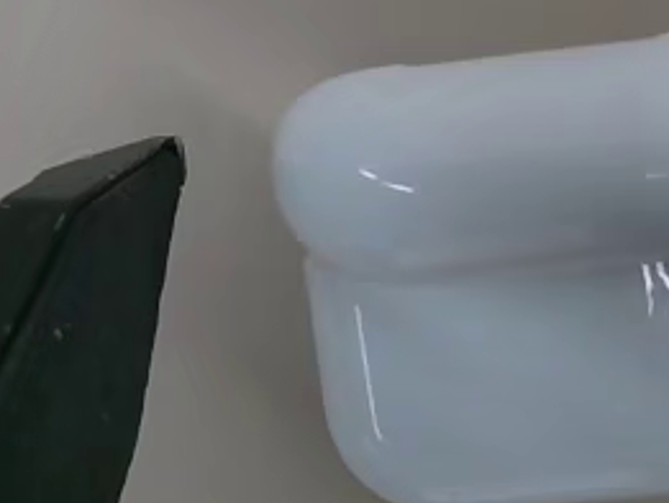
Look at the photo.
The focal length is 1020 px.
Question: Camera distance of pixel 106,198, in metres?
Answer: 0.081 m.

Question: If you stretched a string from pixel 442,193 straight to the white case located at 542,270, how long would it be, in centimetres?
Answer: 1.4 cm.

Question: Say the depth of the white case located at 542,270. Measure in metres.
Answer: 0.096 m.

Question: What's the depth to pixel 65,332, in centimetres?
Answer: 7.3 cm.

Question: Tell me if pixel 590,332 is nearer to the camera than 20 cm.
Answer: Yes.

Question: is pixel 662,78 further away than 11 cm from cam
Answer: No.

